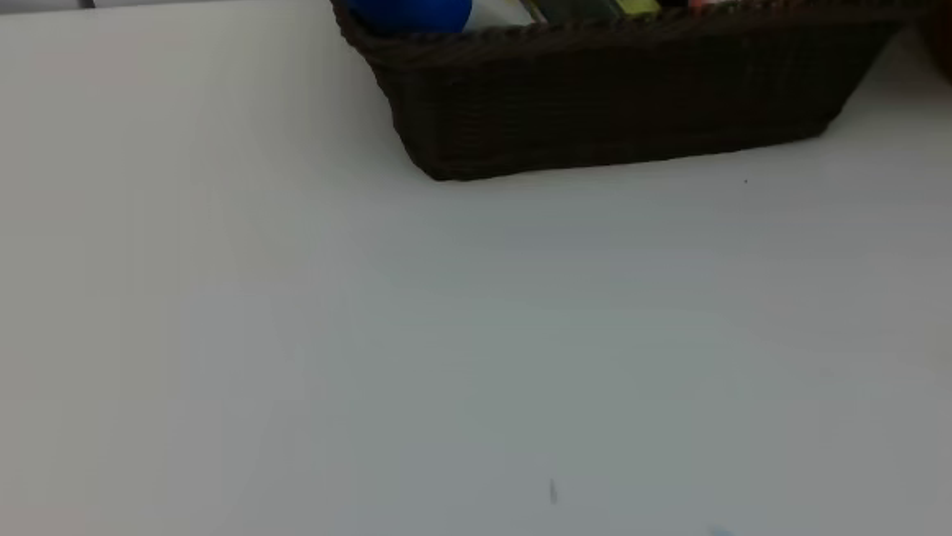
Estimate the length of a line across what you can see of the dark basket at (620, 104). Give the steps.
Real span ≈ 25.4 cm
Opposite edges: (376, 80), (862, 80)
Apparent span = 862 − 376 = 486 px
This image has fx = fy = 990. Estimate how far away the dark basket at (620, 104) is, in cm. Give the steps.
Depth = focal length × real span / apparent span = 990 × 25.4 / 486 = 51.7 cm
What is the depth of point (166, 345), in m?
0.469
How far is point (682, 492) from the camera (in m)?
0.431
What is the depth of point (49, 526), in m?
0.411
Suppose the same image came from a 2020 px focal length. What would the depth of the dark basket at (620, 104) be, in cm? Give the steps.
Depth = focal length × real span / apparent span = 2020 × 25.4 / 486 = 105.6 cm
